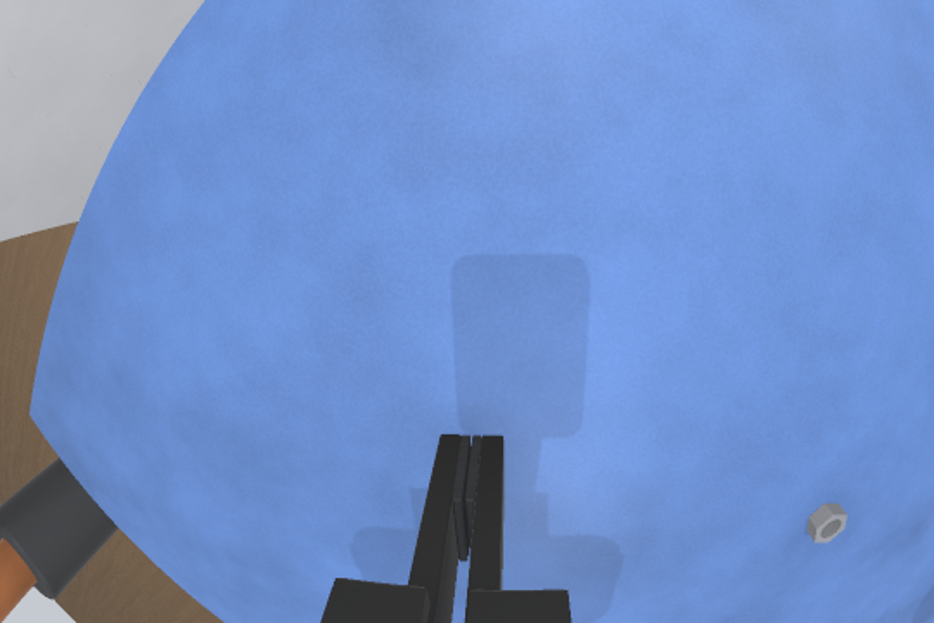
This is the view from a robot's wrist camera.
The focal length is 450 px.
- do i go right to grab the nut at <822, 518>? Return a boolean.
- True
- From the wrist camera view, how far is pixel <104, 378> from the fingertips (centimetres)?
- ~14.2 centimetres
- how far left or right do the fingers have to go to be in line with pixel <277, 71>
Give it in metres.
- 0.046 metres left
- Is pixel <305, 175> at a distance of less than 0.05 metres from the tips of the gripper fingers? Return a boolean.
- False
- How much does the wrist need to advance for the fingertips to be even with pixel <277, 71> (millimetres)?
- ~8 millimetres
